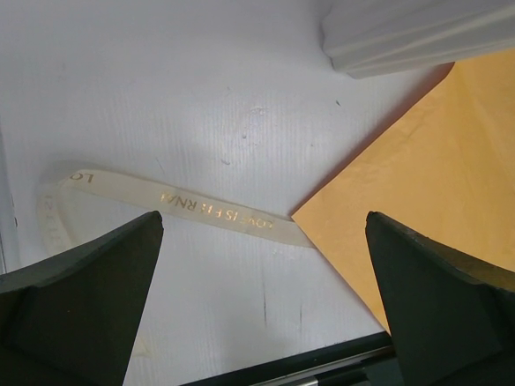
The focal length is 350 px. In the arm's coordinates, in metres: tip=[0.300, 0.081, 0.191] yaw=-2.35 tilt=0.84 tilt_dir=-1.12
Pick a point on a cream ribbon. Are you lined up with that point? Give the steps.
Cream ribbon: at (136, 191)
Spot straight below the gripper: (198, 179)
Offset right in the image ~ -0.053 m
Offset up in the image ~ -0.009 m
Image right, in the arm's axes = (cos(yaw), sin(yaw)) = (cos(-2.35), sin(-2.35)) = (-0.703, -0.711)
Image up, in the arm's axes = (-sin(yaw), cos(yaw)) = (0.711, -0.703)
Move = offset right * image right + offset up * image up = -0.053 * (-0.703, -0.711) + (-0.009) * (0.711, -0.703) = (0.031, 0.044) m
New position = tip + move = (0.300, 0.081) + (0.031, 0.044) = (0.331, 0.125) m
Distance to move = sqrt(0.031**2 + 0.044**2) = 0.054 m
Lined up (within 0.02 m)? 0.054 >= 0.02, so no
